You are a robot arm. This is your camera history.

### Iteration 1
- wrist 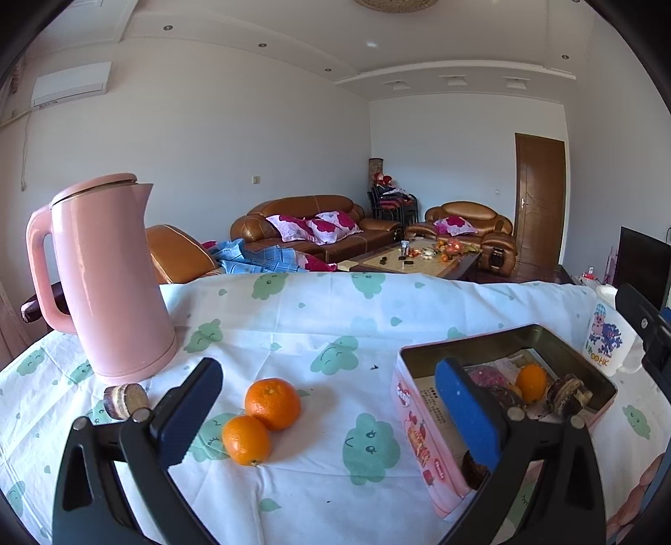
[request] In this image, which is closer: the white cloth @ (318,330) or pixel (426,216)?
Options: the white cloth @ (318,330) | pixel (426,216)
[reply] the white cloth @ (318,330)
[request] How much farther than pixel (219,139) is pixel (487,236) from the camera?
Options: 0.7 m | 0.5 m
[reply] 0.7 m

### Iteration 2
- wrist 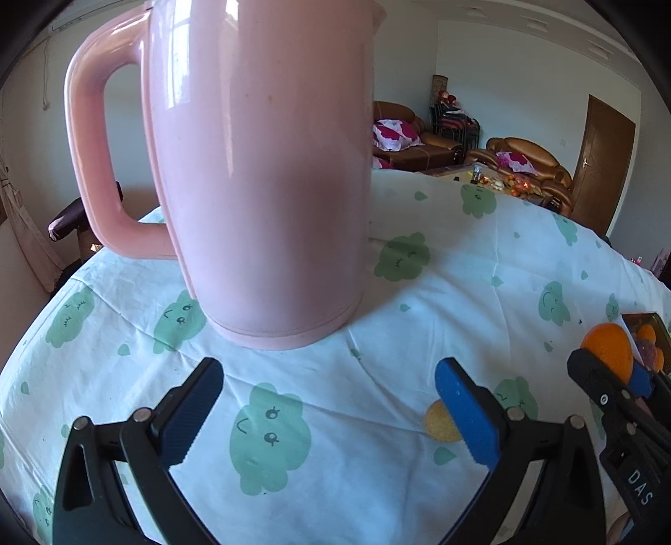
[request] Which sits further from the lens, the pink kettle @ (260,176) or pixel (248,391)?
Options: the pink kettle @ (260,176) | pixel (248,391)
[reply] pixel (248,391)
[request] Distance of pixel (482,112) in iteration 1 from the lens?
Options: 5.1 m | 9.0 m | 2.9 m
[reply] 2.9 m
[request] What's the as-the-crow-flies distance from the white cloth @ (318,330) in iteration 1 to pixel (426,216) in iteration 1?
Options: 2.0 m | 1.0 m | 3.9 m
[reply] 3.9 m
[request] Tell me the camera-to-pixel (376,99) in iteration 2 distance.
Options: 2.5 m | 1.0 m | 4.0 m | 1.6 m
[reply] 2.5 m
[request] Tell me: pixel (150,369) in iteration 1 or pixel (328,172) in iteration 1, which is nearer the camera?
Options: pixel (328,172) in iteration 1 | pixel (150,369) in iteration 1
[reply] pixel (150,369) in iteration 1
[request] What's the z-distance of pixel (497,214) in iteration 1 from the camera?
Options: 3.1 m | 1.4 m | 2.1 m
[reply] 3.1 m
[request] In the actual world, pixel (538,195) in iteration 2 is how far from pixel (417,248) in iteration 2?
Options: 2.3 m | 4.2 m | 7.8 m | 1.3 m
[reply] 2.3 m
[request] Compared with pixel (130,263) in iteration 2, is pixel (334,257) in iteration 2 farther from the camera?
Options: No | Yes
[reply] No
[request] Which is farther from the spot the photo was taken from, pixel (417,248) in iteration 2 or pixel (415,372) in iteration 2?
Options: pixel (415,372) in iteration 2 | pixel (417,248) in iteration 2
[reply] pixel (417,248) in iteration 2
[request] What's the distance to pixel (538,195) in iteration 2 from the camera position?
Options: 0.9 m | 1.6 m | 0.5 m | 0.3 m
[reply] 1.6 m
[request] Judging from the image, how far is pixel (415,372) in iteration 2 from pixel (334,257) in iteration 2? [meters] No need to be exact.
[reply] 0.1 m.
